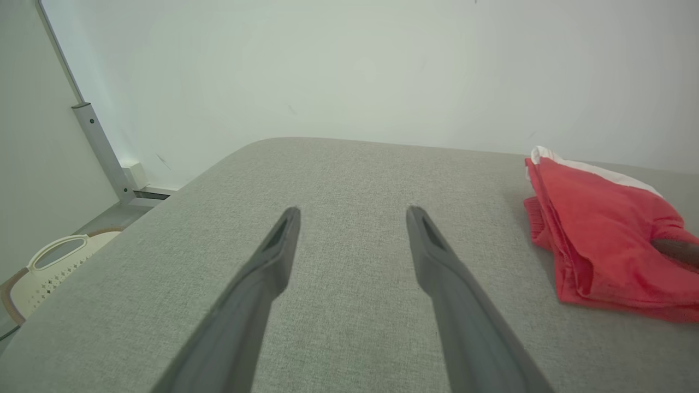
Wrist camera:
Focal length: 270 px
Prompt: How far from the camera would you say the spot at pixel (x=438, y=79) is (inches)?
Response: roughly 22.7 in

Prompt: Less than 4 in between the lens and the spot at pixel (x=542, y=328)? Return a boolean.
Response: false

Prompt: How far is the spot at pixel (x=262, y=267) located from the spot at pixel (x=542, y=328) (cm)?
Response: roughly 21.8 cm

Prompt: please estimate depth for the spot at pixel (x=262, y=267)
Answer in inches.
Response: roughly 3.0 in

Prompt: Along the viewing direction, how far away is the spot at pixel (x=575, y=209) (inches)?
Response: roughly 9.2 in

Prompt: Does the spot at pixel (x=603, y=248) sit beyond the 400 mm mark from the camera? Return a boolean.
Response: false

